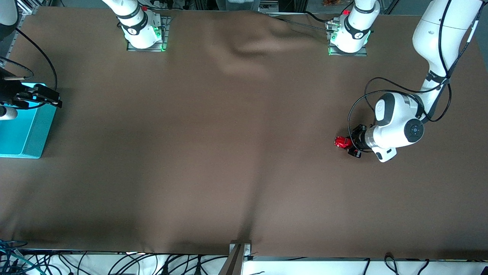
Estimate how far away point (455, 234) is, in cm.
98.2
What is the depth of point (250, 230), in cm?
98.2
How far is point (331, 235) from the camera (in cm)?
97.5
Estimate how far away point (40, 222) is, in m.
0.99
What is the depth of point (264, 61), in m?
1.21
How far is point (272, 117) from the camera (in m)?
1.14
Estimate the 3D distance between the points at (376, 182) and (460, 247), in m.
0.38
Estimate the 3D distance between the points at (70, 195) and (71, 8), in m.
1.00
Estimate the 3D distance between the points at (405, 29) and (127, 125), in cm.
146.7
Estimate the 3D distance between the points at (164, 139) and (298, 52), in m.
0.78
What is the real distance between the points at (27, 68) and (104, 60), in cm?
37.8
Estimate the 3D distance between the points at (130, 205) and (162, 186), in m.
0.14
